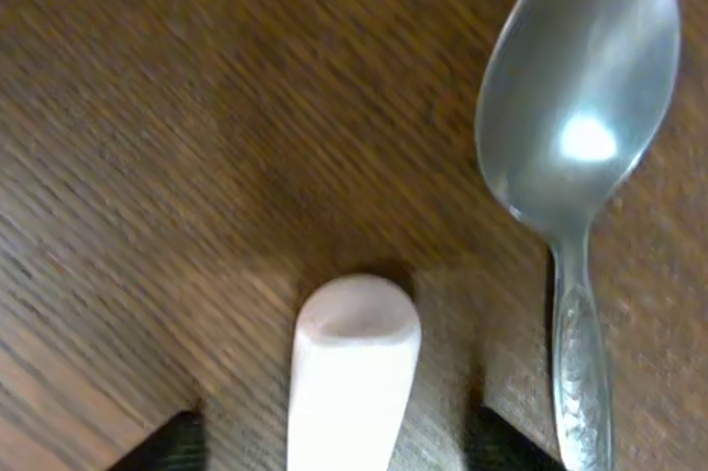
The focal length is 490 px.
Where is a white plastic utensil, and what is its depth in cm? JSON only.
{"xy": [357, 330], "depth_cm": 8.1}
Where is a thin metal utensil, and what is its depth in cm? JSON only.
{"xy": [578, 81], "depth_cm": 6.8}
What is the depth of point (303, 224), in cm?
8.7
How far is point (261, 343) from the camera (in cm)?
9.3
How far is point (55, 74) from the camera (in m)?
0.080
